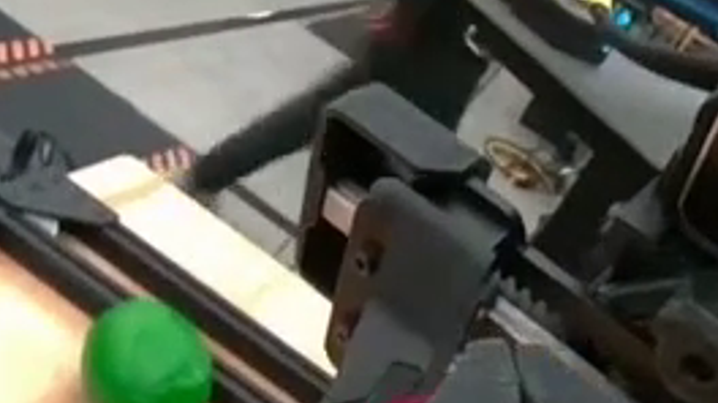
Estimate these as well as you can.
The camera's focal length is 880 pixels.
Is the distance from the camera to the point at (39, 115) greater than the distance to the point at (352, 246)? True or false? true
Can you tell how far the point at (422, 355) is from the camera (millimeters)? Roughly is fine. 165 millimetres
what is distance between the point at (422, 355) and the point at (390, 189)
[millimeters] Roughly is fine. 33 millimetres
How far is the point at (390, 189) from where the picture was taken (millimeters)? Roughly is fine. 172 millimetres
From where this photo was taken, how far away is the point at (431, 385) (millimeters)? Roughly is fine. 162 millimetres
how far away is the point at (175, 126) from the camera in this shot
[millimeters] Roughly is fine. 2563 millimetres
